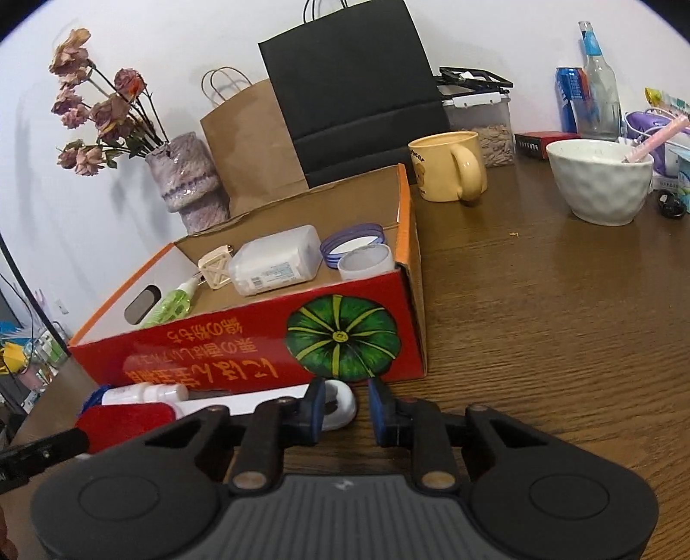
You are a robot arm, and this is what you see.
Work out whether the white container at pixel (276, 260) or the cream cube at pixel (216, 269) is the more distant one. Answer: cream cube
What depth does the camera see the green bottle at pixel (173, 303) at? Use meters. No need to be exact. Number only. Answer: 0.34
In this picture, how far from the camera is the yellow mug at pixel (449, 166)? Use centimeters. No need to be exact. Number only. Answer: 34
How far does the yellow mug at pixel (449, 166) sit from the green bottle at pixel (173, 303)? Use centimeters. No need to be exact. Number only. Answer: 36
